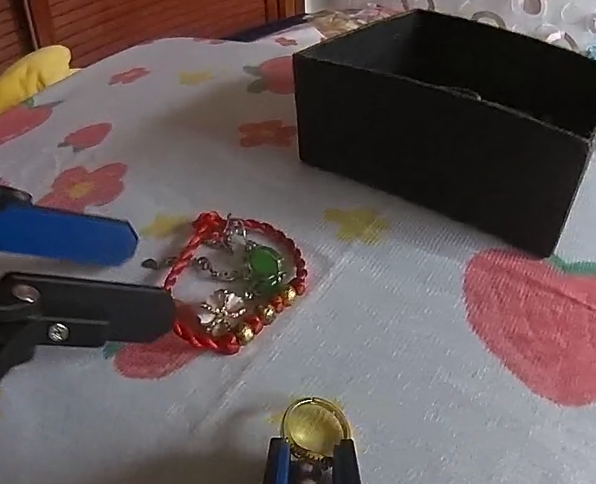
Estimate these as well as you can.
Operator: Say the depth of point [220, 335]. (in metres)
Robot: about 0.156 m
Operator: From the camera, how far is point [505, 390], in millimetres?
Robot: about 136 mm
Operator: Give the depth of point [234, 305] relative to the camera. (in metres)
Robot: about 0.166 m
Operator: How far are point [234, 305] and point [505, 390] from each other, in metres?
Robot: about 0.094 m
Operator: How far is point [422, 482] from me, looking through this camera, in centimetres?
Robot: about 11.5 cm
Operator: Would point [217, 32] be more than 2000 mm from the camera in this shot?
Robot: no
